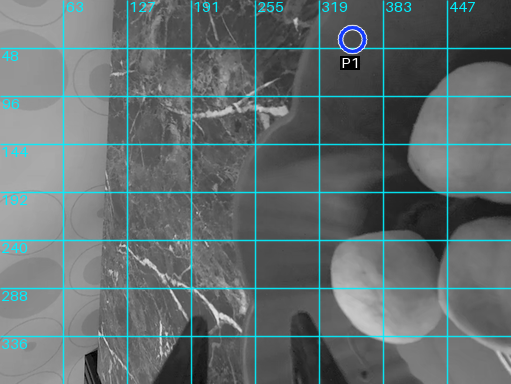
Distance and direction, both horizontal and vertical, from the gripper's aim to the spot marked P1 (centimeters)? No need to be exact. To aim the arm at the spot marked P1, jog it 4cm right and 8cm up.
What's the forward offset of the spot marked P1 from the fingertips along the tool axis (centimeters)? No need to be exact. The spot marked P1 lies ahead of the gripper tips, along the gripper axis, by 5cm.
